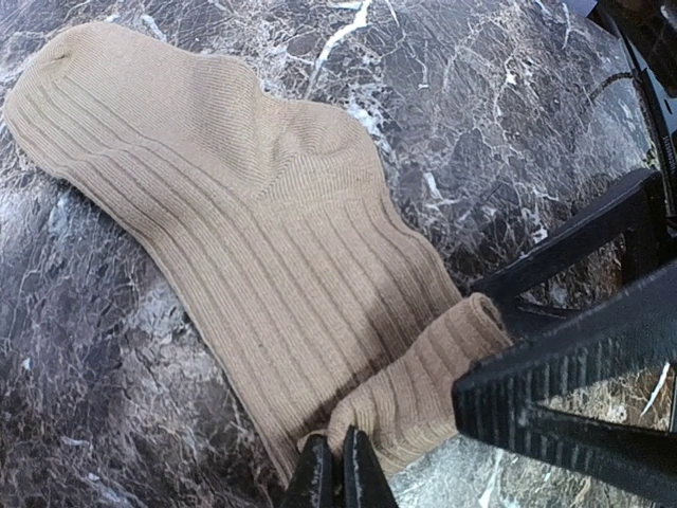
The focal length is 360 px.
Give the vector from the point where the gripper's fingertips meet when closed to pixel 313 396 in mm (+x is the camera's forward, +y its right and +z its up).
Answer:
(7, -7, 13)

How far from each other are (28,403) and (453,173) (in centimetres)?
18.0

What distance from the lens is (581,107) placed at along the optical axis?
0.165m

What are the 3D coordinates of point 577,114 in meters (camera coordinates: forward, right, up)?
(0.162, 0.140, 0.079)

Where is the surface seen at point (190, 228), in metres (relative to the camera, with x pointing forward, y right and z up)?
(0.111, -0.044, 0.009)

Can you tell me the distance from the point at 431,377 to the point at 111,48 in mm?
188

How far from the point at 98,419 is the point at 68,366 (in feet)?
0.067

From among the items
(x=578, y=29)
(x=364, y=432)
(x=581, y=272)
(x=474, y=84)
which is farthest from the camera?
(x=578, y=29)

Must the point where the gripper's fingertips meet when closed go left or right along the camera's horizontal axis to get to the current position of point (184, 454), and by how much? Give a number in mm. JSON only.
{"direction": "left", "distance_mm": 47}

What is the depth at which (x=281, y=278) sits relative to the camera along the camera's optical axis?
0.360 ft

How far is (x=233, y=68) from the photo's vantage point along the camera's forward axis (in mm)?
131

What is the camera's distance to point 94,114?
120mm

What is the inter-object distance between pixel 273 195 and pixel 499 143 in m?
0.102

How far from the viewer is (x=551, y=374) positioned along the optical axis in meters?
0.054

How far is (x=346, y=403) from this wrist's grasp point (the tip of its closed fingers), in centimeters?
1.4

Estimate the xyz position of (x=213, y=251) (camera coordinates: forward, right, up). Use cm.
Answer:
(11.0, -3.6, 0.1)

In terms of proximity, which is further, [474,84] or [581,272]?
[474,84]

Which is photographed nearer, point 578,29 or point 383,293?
point 383,293

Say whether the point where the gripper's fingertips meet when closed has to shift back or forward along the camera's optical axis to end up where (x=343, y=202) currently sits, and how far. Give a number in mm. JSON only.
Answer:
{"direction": "forward", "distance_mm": 27}

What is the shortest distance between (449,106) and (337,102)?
0.165 ft

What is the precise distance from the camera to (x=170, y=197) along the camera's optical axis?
0.367 feet

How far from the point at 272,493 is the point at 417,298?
0.249 feet

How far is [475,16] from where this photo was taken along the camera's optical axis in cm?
17.5

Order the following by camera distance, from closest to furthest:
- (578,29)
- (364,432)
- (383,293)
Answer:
(364,432), (383,293), (578,29)

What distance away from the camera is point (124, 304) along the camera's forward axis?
0.341ft

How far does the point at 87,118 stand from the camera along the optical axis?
0.120 m

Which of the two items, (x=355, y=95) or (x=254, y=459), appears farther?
(x=355, y=95)
